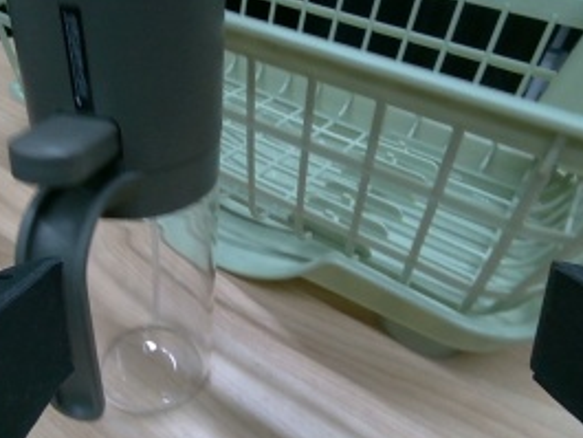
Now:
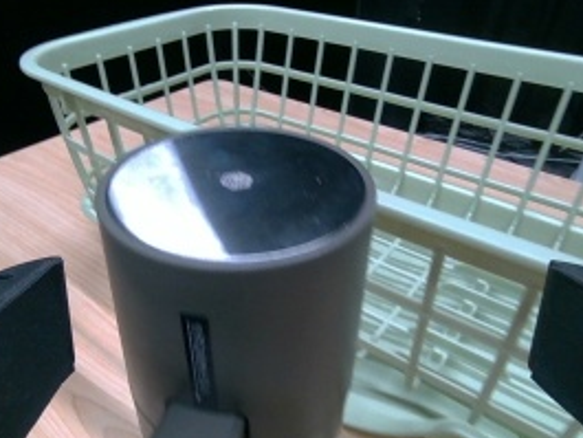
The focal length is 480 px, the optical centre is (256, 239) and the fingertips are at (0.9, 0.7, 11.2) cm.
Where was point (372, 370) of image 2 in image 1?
[276, 237]
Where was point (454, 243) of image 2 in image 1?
[324, 64]
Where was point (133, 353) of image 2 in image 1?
[24, 68]
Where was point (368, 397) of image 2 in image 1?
[268, 256]
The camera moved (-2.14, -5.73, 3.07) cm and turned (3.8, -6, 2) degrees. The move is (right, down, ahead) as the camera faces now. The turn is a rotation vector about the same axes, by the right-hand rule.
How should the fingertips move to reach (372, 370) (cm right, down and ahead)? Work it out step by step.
Same point in image 1: (276, 237)
Lens distortion: small
With the camera's turn undone = (276, 237) rotated by (-3.8, 6, -2) degrees = (327, 267)
Disparity in y = 267 − 370 = -103 px
Pixels from centre = 267 − 239 = 28 px
Depth = (focal length × move down − pixels from centre × move ahead) / disparity = (480 × (-5.73) − 28 × 3.07) / (-103) = (-2750.4 − 85.96) / (-103) = -2836.36 / (-103) = 27.5 cm
Right of the camera = (x − centre x) × depth / focal length = (372 − 256) × 27.5 / 480 = 6.6 cm
Down from the camera = (y − centre y) × depth / focal length = (370 − 239) × 27.5 / 480 = 7.5 cm
Offset = (right, down, depth) − fingertips = (6.6, 7.5, 27.5) − (0.9, 0.7, 11.2) = (5.7, 6.8, 16.3) cm
If I closed now, would that point be between the fingertips? no
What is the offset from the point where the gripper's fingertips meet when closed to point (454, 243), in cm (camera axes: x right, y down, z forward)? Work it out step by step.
Same point in image 1: (324, 64)
Lens distortion: small
With the camera's turn undone = (324, 64) rotated by (-3.8, 6, -2) degrees = (369, 93)
Disparity in y = 93 − 243 = -150 px
Pixels from centre = 93 − 239 = -146 px
Depth = (focal length × move down − pixels from centre × move ahead) / disparity = (480 × (-5.73) − (-146) × 3.07) / (-150) = (-2750.4 − (-448.22)) / (-150) = -2302.18 / (-150) = 15.3 cm
Right of the camera = (x − centre x) × depth / focal length = (454 − 256) × 15.3 / 480 = 6.3 cm
Down from the camera = (y − centre y) × depth / focal length = (243 − 239) × 15.3 / 480 = 0.1 cm
Offset = (right, down, depth) − fingertips = (6.3, 0.1, 15.3) − (0.9, 0.7, 11.2) = (5.4, -0.6, 4.1) cm
If I closed now, would that point be between the fingertips? no
